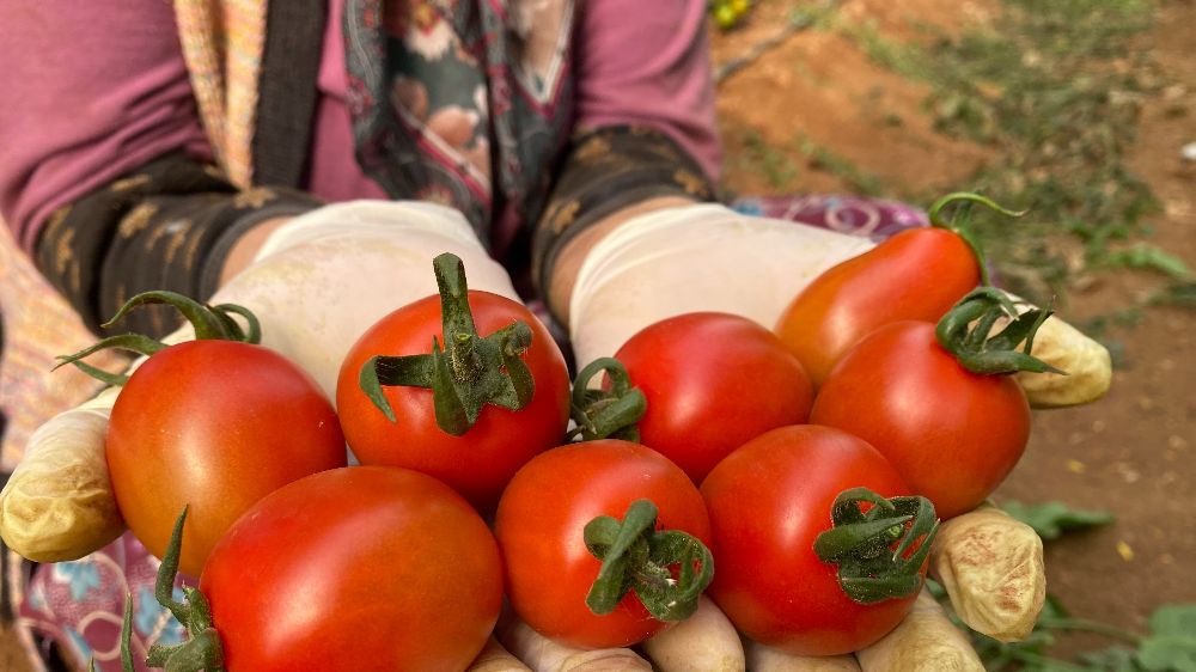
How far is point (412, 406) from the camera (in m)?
0.214
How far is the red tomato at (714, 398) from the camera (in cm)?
24.0
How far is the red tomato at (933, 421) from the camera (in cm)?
23.3
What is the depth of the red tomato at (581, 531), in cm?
20.1
